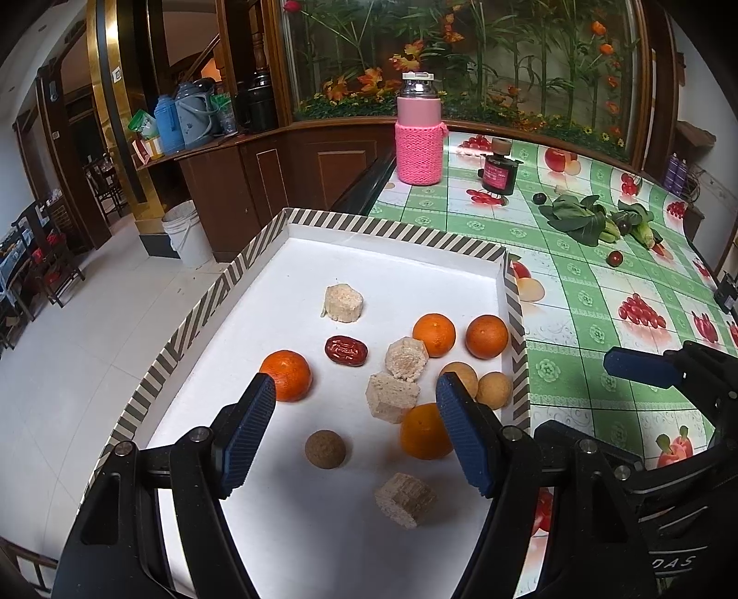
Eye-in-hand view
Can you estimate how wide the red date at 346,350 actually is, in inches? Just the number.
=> 0.8
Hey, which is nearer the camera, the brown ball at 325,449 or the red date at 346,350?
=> brown ball
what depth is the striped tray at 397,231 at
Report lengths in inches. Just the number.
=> 10.1
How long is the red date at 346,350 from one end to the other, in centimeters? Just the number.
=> 2.8
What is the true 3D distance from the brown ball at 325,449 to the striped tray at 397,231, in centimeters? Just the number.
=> 19.5
